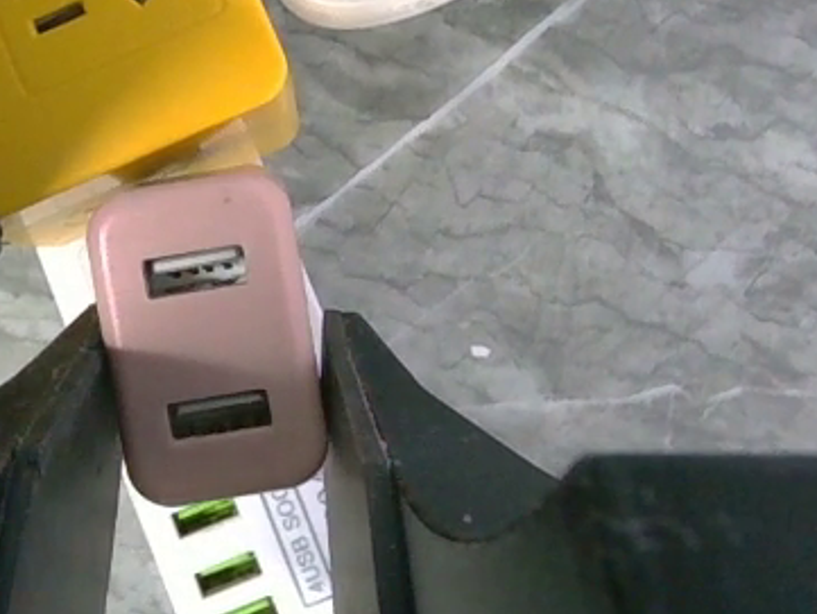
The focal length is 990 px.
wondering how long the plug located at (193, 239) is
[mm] 39 mm.
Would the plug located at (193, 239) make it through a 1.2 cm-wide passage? No.
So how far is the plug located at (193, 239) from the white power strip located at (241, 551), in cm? 9.6 cm.
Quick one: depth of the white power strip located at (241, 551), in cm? 19.3 cm.
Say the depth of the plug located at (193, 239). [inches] 4.8 in.
